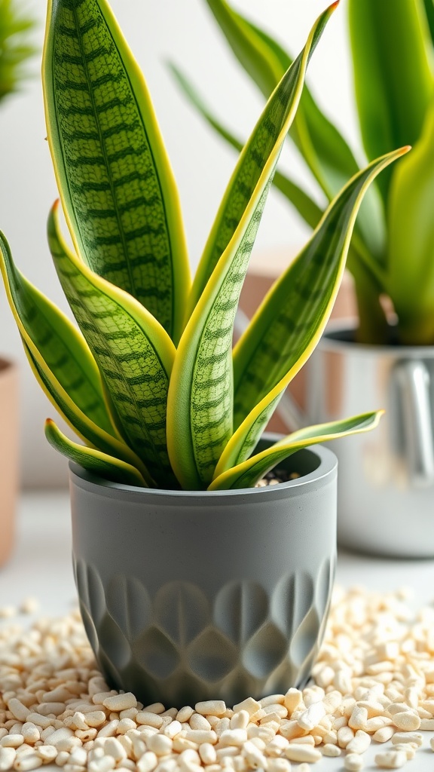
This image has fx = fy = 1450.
Question: Assess if point (x=29, y=564) is at a larger distance from the camera than the pot rim at (x=212, y=494).
Answer: Yes.

Question: What is the distance between the camera and the gray ceramic pot at (x=207, y=582), in cm?
Answer: 66.4

Question: Could you work out the distance between the pot rim at (x=212, y=494) and the gray ceramic pot at (x=207, y=582), in cm?
Answer: 4.1

